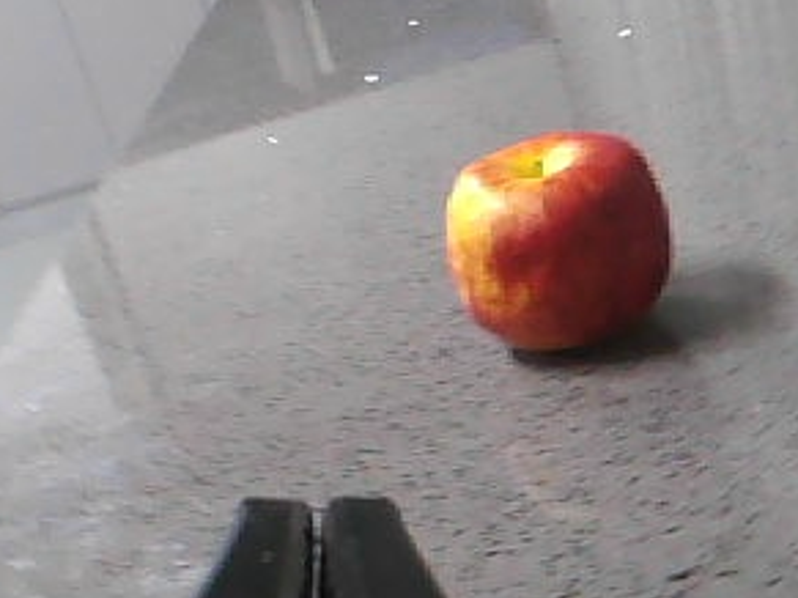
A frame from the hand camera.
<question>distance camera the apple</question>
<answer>0.405 meters</answer>
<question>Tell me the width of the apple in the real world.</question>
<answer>0.068 meters</answer>
